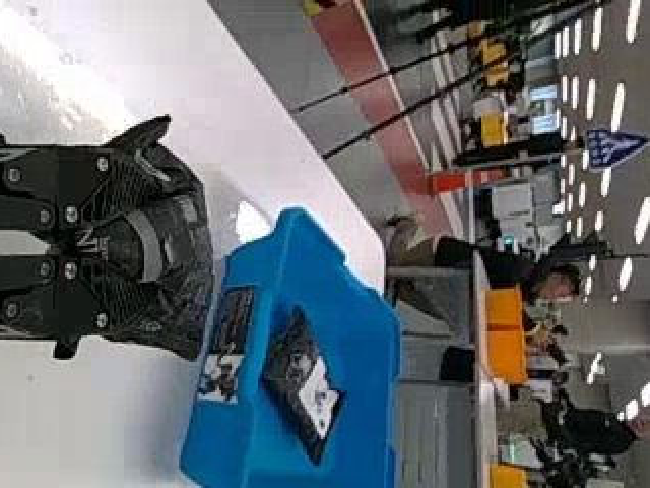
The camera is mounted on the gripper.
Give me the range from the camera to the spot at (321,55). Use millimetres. Somewhere near 2586 millimetres.
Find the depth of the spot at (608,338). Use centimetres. Maybe 663.9 centimetres.
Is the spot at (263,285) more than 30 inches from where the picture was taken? No
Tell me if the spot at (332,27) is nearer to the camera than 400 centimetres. Yes
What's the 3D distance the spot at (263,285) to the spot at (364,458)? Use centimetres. Straight line: 32.0 centimetres.
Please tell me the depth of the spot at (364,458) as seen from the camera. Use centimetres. Maybe 53.3 centimetres.
